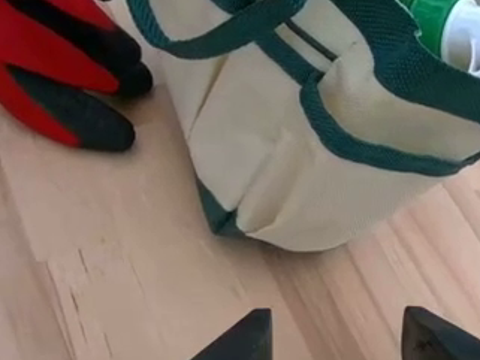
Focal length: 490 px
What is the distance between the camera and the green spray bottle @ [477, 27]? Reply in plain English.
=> Around 18.6 cm.
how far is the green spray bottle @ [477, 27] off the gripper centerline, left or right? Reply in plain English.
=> 6.0 cm right or so.
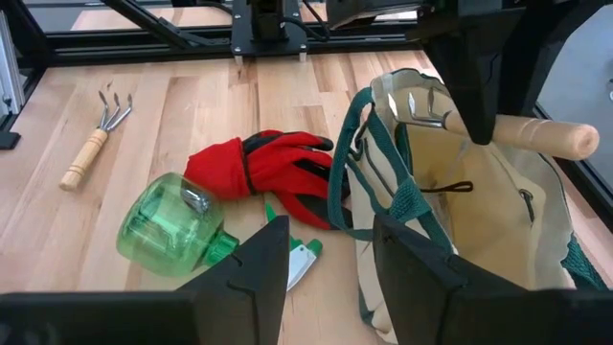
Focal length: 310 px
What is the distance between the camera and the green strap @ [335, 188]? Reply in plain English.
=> Around 26.9 cm.
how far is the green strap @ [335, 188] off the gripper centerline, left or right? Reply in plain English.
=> 1.7 cm right or so.
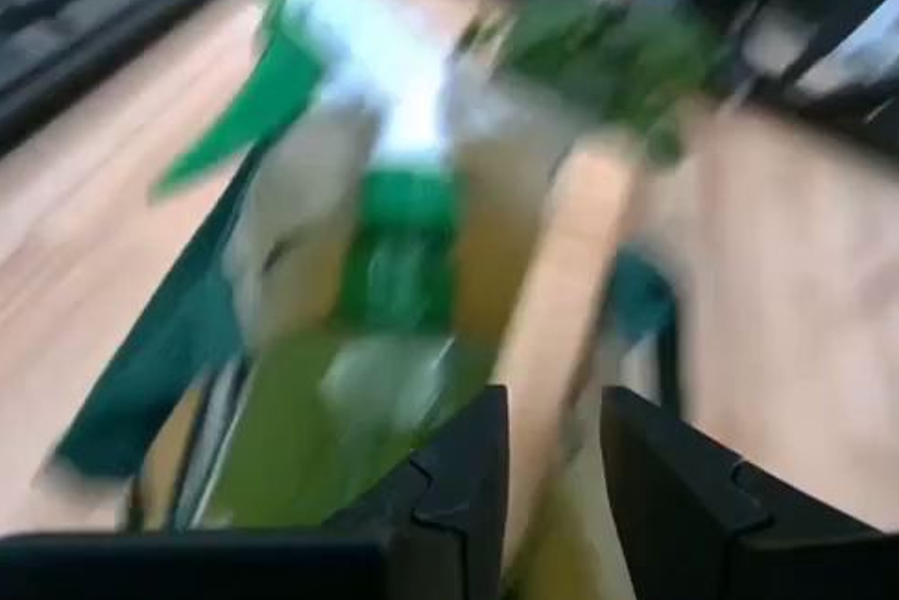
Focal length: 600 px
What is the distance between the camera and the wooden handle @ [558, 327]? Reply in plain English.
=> Around 13.2 cm.
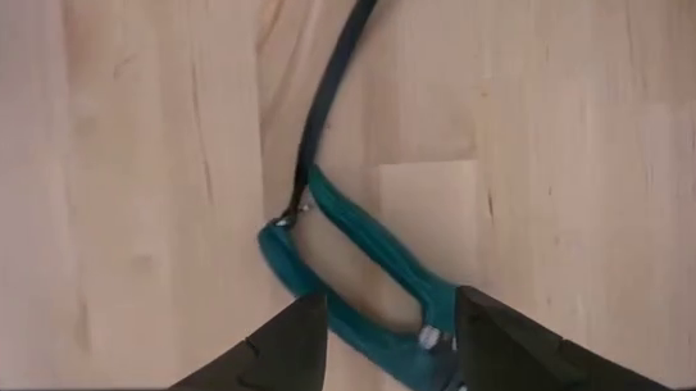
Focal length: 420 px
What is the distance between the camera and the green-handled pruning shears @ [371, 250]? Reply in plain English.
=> Around 17.2 cm.
